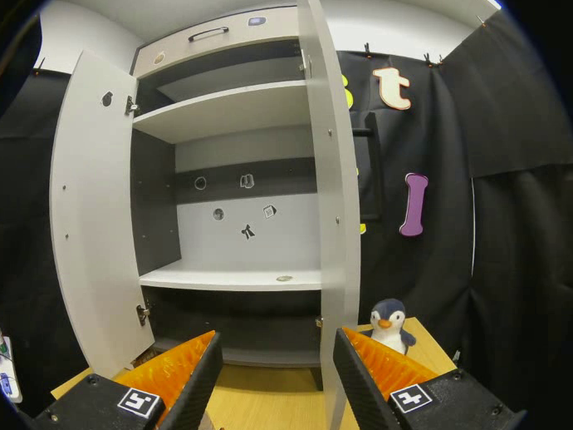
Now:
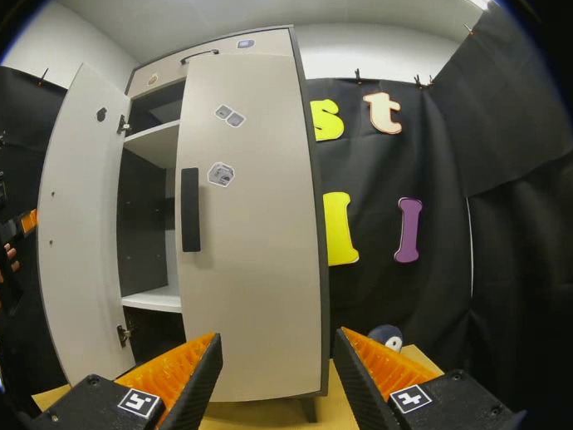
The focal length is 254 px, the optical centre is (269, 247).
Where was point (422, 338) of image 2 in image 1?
[423, 311]
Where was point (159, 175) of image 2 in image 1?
[169, 150]
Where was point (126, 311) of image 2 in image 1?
[144, 290]
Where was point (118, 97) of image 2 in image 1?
[123, 79]
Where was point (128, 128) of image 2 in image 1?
[136, 108]
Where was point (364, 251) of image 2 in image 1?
[371, 224]
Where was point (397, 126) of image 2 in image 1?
[406, 102]
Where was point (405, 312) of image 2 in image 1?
[408, 283]
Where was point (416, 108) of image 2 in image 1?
[425, 85]
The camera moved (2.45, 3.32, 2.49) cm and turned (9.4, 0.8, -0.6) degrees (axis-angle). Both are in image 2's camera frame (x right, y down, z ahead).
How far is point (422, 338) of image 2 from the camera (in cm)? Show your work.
Match in image 1: (423, 311)
Lens distortion: too large to triangulate
Depth by eye: about 86.4 cm
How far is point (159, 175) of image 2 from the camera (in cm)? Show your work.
Match in image 1: (169, 150)
Lens distortion: too large to triangulate
Depth by eye: about 78.0 cm
